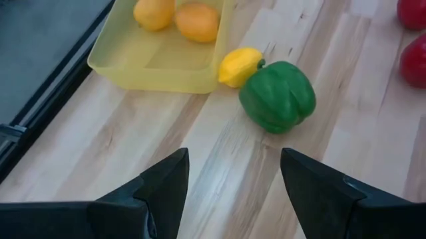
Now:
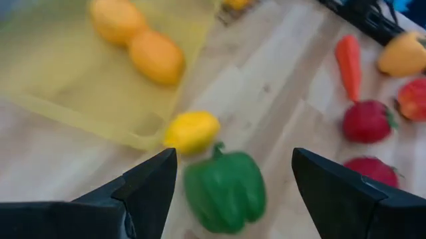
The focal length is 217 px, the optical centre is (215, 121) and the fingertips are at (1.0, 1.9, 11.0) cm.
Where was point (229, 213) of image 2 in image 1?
[281, 108]
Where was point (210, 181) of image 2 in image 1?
[258, 86]
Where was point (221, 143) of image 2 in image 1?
[263, 62]
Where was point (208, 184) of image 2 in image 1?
[256, 89]
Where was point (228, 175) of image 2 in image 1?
[274, 80]
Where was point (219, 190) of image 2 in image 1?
[268, 93]
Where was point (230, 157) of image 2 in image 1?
[272, 66]
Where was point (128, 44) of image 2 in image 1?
[175, 21]
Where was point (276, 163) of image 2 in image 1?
[328, 75]
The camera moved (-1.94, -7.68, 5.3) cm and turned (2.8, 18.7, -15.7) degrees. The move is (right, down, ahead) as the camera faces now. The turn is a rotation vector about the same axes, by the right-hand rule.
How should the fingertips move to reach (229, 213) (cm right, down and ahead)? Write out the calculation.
In image 1: (281, 108)
Lens distortion: small
Corrected for the turn = (281, 108) rotated by (-2.8, -18.7, 15.7) degrees = (209, 127)
Disparity in y = 127 - 213 = -86 px
Pixels from centre = 127 - 121 = 6 px
Depth = (focal length * move down - pixels from centre * move ahead) / disparity = (217 * (-7.68) - 6 * 5.3) / (-86) = (-1666.56 - 31.8) / (-86) = -1698.36 / (-86) = 19.7 cm
Right of the camera: about 1.4 cm
Down from the camera: about 8.5 cm
From the fingertips = (right, down, depth) - fingertips = (1.4, 8.5, 19.7) - (1.0, 1.9, 11.0) = (0.4, 6.6, 8.7) cm
Between the fingers? no
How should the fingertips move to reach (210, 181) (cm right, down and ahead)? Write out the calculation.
In image 1: (258, 86)
Lens distortion: small
Corrected for the turn = (258, 86) rotated by (-2.8, -18.7, 15.7) degrees = (194, 100)
Disparity in y = 100 - 181 = -81 px
Pixels from centre = 100 - 121 = -21 px
Depth = (focal length * move down - pixels from centre * move ahead) / disparity = (217 * (-7.68) - (-21) * 5.3) / (-81) = (-1666.56 - (-111.3)) / (-81) = -1555.26 / (-81) = 19.2 cm
Right of the camera = (x - centre x) * depth / focal length = (210 - 215) * 19.2 / 217 = -0.4 cm
Down from the camera = (y - centre y) * depth / focal length = (181 - 121) * 19.2 / 217 = 5.3 cm
From the fingertips = (right, down, depth) - fingertips = (-0.4, 5.3, 19.2) - (1.0, 1.9, 11.0) = (-1.4, 3.4, 8.2) cm
Between the fingers? no
